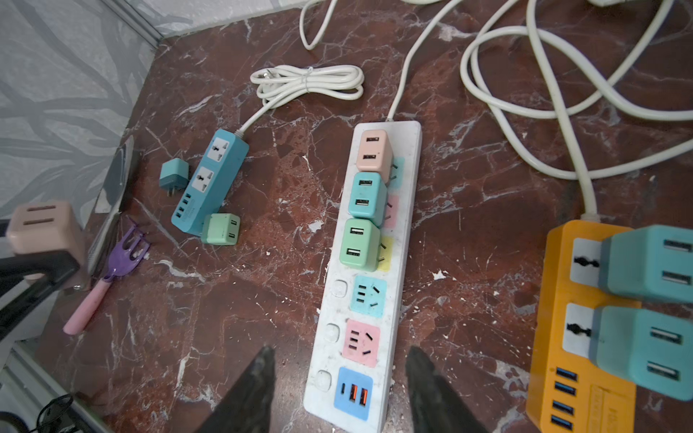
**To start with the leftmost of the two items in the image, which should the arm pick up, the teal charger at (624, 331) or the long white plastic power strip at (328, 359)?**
the long white plastic power strip

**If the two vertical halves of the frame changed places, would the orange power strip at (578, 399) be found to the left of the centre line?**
yes

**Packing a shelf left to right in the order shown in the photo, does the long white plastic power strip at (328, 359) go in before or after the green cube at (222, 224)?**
after

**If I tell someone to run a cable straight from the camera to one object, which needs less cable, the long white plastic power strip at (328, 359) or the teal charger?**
the teal charger

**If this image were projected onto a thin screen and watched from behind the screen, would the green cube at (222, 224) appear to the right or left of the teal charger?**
right

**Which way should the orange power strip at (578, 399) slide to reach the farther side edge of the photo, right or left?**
left

